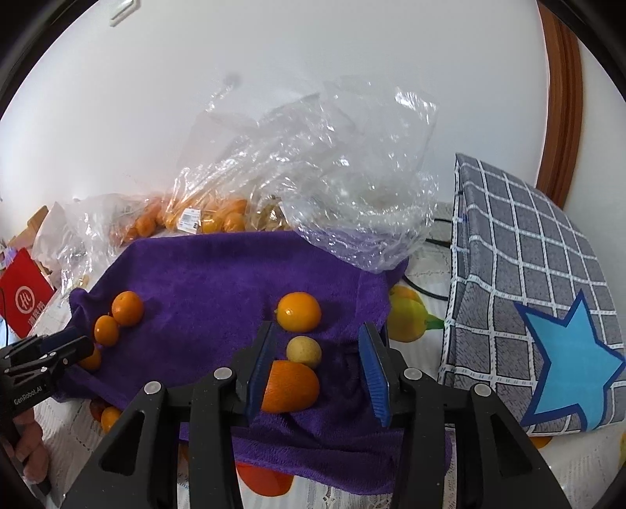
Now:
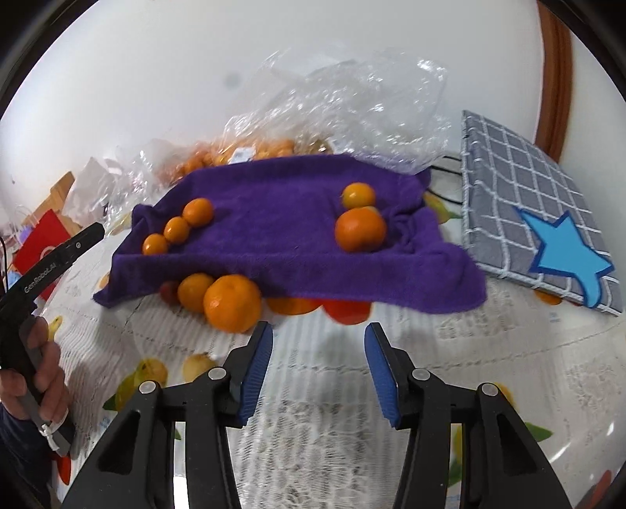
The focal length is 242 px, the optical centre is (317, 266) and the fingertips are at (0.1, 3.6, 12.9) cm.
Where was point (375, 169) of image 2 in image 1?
[331, 257]
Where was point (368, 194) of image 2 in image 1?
[309, 312]
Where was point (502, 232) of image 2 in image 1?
[494, 364]
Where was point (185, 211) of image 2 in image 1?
[113, 307]
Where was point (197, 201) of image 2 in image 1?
[125, 296]
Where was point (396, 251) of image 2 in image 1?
[332, 413]
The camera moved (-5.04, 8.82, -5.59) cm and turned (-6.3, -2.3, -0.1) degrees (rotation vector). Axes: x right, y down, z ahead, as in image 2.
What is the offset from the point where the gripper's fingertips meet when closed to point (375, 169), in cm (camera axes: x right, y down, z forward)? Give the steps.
Same point in image 1: (331, 257)
Lens distortion: too large to triangulate
Depth by eye ~ 27.9 cm
Right of the camera ~ 7.1 cm
Down from the camera ~ -12.1 cm
Offset = (right, down, depth) - fingertips = (7.1, -12.1, 27.9) - (0.1, 3.6, 12.9) = (7.0, -15.7, 15.0) cm
Between the fingers? no
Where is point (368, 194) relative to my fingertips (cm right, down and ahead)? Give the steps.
Same point in image 1: (309, 312)
Lens distortion: small
Without the rotation = (309, 312) rotated by (6.3, 2.3, 0.1) degrees = (319, 285)
Disparity in y = 285 - 194 = 91 px
Pixels from centre = 285 - 266 = 19 px
Depth = (focal length * move down - pixels from centre * move ahead) / disparity = (242 * 8.82 - 19 * (-5.59)) / 91 = (2134.44 - (-106.21)) / 91 = 2240.65 / 91 = 24.6 cm
Right of the camera ~ 5.4 cm
Down from the camera ~ -7.6 cm
Offset = (right, down, depth) - fingertips = (5.4, -7.6, 24.6) - (0.1, 3.6, 12.9) = (5.3, -11.2, 11.7) cm
Between the fingers? no
